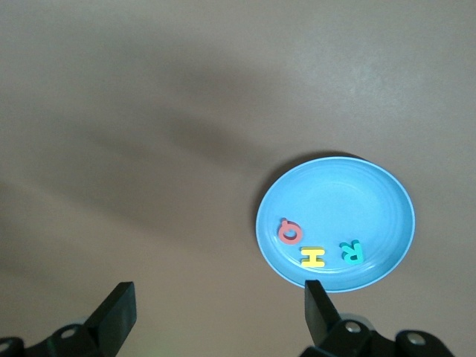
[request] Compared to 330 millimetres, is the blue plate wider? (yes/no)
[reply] no
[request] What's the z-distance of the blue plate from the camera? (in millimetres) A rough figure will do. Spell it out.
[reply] three hundred eighty-one millimetres
